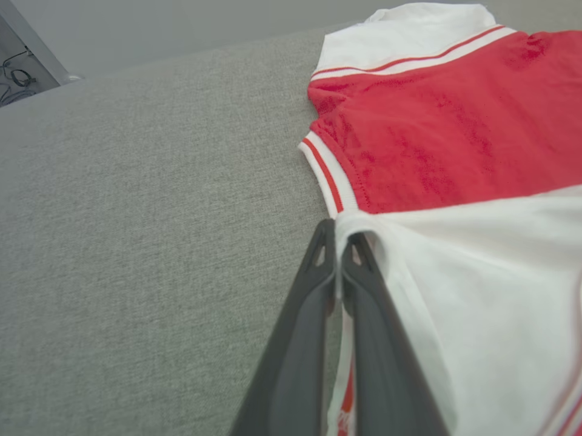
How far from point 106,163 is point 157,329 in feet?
0.412

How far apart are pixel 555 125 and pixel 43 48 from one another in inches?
27.61

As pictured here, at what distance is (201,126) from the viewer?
213 mm

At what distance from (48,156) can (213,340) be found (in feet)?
0.639

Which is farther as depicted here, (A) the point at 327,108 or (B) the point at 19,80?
(B) the point at 19,80

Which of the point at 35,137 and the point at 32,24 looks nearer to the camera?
the point at 35,137

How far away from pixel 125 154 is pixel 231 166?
79mm

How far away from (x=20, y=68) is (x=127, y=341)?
149.8 cm

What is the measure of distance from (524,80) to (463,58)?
0.148 feet

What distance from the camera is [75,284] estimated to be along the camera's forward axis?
164mm

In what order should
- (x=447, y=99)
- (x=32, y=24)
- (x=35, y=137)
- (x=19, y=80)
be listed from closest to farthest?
(x=447, y=99) → (x=35, y=137) → (x=32, y=24) → (x=19, y=80)

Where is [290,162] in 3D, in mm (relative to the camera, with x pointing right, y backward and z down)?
(0, -180, -34)

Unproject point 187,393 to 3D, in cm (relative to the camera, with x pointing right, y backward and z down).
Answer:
(-4.3, -12.8, 7.3)

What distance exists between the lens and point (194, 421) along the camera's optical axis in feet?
0.403

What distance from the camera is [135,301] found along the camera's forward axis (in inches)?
6.00

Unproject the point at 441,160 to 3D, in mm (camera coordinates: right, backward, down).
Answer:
(84, -156, -33)

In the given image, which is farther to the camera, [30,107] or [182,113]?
[30,107]

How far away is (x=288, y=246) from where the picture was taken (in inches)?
5.99

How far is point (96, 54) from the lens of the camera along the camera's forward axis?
1.696 feet

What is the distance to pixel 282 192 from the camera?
0.170 metres

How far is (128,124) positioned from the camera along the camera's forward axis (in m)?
0.229

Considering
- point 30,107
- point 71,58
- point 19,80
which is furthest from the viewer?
point 19,80

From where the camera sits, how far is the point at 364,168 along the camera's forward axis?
160 millimetres
